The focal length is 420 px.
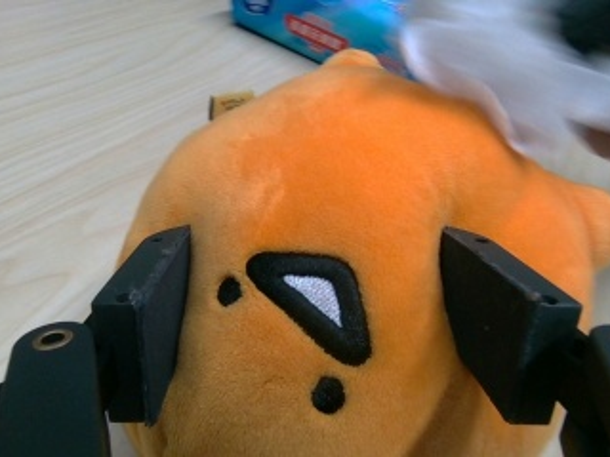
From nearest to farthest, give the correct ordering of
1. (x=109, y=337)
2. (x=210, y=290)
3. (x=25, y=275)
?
1. (x=109, y=337)
2. (x=210, y=290)
3. (x=25, y=275)

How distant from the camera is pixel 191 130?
24.9 centimetres

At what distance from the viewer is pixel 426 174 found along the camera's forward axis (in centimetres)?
9.2

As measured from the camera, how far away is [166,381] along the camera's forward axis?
0.08 metres

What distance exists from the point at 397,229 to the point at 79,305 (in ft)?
0.42

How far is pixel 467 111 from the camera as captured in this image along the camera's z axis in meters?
0.10

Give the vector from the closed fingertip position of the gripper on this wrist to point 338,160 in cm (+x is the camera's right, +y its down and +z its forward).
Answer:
(0.5, -2.2, -2.3)

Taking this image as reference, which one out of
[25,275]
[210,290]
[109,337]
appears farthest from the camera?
[25,275]

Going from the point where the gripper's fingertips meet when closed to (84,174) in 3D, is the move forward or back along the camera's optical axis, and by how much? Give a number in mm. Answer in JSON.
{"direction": "forward", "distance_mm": 89}

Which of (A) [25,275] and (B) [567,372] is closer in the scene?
(B) [567,372]

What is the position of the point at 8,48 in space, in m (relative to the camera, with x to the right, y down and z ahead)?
(-0.206, -0.125, 0.271)

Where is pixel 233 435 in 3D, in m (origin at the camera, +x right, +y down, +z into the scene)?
(-0.014, 0.039, 0.077)

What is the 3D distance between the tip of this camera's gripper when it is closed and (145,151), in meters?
0.15

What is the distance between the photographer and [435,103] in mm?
99

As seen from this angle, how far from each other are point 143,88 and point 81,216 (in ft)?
0.41

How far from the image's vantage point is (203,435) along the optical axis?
78mm

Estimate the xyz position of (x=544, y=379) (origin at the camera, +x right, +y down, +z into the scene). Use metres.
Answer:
(0.039, 0.025, 0.070)

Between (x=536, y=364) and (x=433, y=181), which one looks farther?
(x=433, y=181)

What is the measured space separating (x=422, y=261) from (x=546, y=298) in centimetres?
2.5

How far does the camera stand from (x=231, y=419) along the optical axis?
0.254 feet

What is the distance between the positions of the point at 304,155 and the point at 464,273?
0.04 metres

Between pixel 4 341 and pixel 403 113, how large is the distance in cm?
15.0

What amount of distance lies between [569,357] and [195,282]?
6.9cm

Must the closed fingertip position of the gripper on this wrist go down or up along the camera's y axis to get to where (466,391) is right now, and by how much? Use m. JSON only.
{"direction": "down", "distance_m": 0.026}

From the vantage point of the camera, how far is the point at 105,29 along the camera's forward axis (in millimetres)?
320

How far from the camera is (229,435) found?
3.03 inches

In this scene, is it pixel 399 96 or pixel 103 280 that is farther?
pixel 103 280
